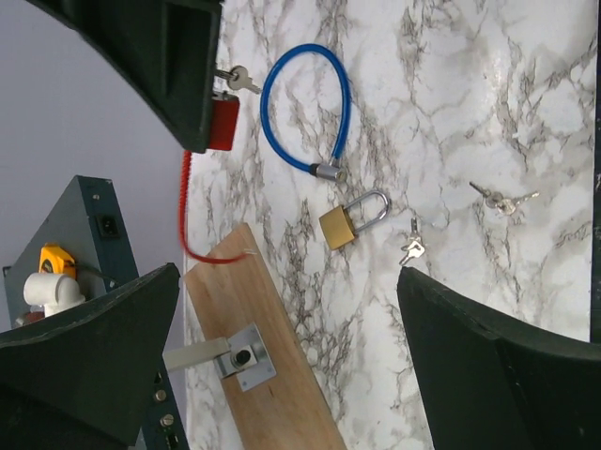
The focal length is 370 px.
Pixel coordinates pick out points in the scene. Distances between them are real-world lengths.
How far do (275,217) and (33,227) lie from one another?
1.323 feet

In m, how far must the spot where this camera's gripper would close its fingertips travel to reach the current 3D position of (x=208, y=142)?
0.11

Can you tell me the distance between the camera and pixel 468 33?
0.46m

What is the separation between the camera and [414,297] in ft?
0.42

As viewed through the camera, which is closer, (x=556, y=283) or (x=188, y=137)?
(x=188, y=137)

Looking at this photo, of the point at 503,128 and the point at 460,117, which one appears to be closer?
the point at 503,128

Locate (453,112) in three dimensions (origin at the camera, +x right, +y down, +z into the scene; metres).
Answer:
(0.192, -0.150, 0.467)

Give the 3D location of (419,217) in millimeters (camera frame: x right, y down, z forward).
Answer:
(156, -16, 494)

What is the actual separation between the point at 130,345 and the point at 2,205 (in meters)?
0.63

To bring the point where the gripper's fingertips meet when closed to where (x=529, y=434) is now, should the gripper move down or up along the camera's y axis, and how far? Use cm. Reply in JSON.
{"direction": "down", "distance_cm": 2.0}

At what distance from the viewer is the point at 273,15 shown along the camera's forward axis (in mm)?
656

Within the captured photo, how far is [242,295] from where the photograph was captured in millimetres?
688

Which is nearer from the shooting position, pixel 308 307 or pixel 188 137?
pixel 188 137

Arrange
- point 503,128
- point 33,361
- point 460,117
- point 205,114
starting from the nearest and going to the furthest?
point 33,361 → point 205,114 → point 503,128 → point 460,117

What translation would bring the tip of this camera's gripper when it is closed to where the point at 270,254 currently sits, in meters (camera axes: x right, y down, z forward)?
(-0.051, 0.026, 0.511)

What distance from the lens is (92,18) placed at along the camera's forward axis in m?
0.16

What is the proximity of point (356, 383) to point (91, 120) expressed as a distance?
653 millimetres

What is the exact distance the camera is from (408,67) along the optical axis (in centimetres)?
50.3

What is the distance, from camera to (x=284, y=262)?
0.64 metres

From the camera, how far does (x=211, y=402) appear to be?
0.77 meters

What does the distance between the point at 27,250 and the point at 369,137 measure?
51.3 centimetres

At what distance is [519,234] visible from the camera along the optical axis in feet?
1.39

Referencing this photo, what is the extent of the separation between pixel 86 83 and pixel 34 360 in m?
0.75

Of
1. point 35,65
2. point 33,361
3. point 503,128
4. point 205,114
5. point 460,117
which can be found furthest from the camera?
point 35,65

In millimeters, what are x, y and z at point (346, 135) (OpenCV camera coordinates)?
(67, -144, 562)

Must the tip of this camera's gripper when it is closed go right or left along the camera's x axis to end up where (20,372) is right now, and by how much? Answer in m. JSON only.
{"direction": "left", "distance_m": 0.046}

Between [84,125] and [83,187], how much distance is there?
0.31 meters
